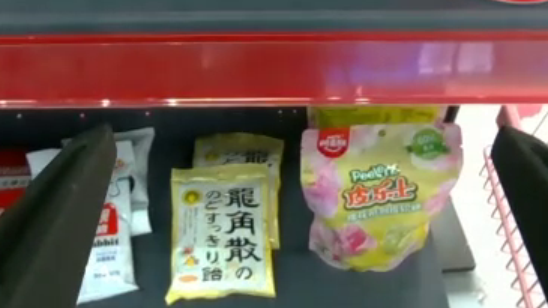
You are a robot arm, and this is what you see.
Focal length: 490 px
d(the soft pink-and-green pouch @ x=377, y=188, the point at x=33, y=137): 53.7 centimeters
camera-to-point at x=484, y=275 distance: 112.2 centimeters
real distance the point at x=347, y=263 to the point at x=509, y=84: 42.6 centimeters
